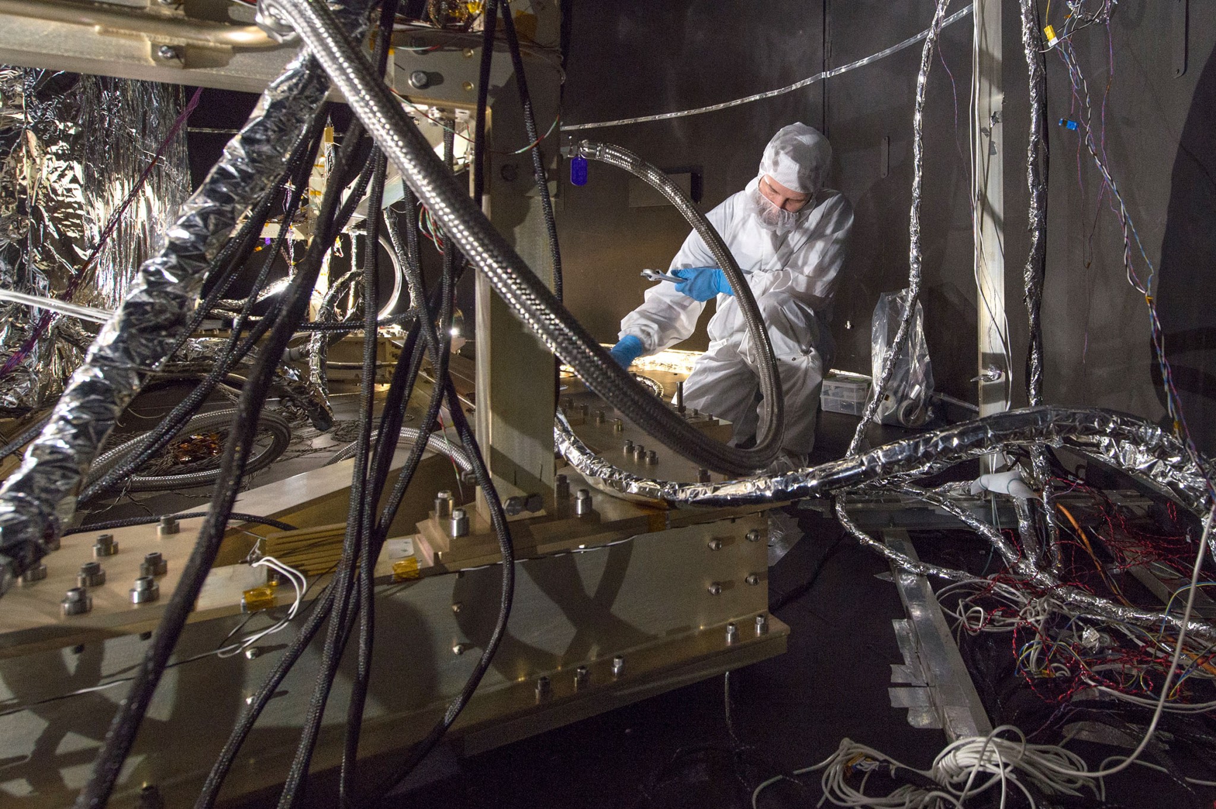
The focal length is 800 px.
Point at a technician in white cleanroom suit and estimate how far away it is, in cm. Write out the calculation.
Position in the image: (777, 279)
Edge pixels: (719, 415), (808, 126)
Size in the image = √((808 − 719)² + (415 − 126)²) = 302 px
True size ≈ 97.9 cm
Distance = focal length × true size / size in the image = 800 × 97.9 / 302 = 259.3 cm
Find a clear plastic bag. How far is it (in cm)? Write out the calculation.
Position in the image: (906, 363)
Edge pixels: (894, 292), (908, 425)
Size in the image = √((908 − 894)² + (425 − 292)²) = 134 px
True size ≈ 50.1 cm
Distance = focal length × true size / size in the image = 800 × 50.1 / 134 = 299.1 cm
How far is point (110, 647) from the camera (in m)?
0.962
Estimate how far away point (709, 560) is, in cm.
127.5
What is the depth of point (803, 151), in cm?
243.5
